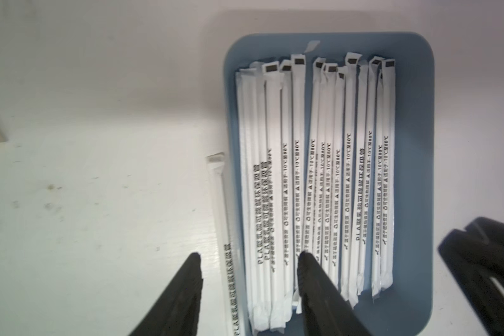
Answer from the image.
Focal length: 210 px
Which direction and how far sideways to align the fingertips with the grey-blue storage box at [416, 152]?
right: 16.7 centimeters
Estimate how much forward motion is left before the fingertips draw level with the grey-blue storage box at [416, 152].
13.1 centimeters
